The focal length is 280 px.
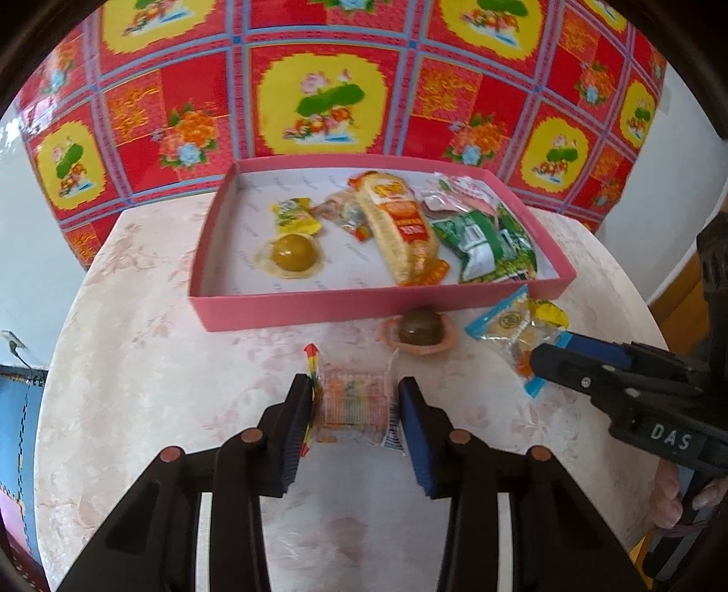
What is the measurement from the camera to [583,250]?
25.4 centimetres

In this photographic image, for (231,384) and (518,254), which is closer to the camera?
(231,384)

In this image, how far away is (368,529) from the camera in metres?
0.10

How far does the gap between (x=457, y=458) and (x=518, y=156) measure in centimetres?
33.6

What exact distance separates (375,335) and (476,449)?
98 millimetres

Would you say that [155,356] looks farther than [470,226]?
No

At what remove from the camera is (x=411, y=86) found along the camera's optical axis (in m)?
0.19

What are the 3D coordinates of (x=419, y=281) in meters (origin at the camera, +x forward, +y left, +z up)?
(0.181, -0.045, 0.019)

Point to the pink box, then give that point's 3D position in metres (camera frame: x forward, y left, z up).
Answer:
[319,310], at (0.149, 0.018, 0.000)

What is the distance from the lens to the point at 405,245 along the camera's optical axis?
174mm

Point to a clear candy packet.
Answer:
[353, 403]

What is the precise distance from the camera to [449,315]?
0.565 ft

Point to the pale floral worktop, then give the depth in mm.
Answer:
(137, 364), 129 mm

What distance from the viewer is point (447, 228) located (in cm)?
19.5

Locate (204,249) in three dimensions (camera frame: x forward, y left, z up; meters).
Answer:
(0.158, 0.095, 0.039)

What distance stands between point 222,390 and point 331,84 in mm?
250

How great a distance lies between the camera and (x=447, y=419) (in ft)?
0.28

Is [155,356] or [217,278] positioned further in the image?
[217,278]

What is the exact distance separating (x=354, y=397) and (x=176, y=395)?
3.89 inches

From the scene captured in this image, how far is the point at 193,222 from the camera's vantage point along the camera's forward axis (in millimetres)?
212
